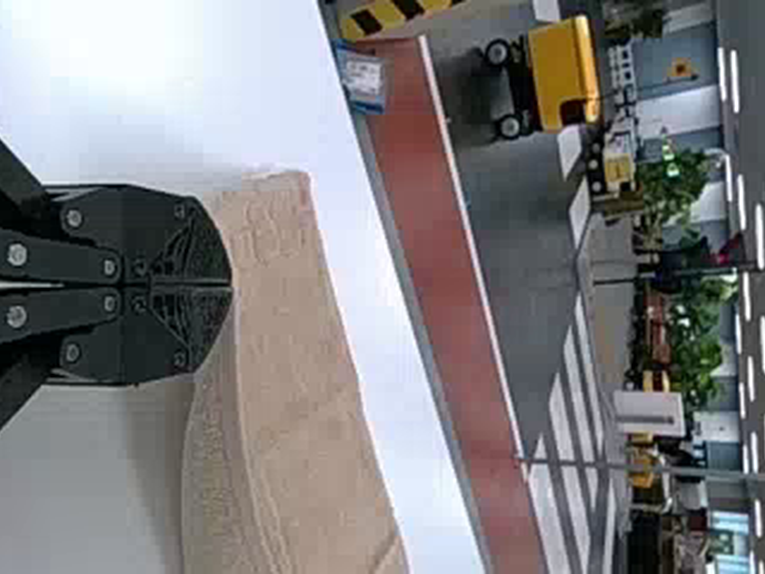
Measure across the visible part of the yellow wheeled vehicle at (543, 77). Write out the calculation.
Real size: about 61.4 cm
Edges: (510, 83), (595, 69)
Apparent size = sqrt((595 - 510)^2 + (83 - 69)^2) = 86 px
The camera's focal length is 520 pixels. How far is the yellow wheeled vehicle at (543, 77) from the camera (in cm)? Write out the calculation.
Distance from the camera = focal length * real size / apparent size = 520 * 61.4 / 86 = 371.3 cm
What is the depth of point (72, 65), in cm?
31.1
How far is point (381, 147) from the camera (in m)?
2.332
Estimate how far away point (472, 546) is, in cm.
77.9
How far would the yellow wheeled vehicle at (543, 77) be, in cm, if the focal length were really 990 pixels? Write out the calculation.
Distance from the camera = focal length * real size / apparent size = 990 * 61.4 / 86 = 706.8 cm
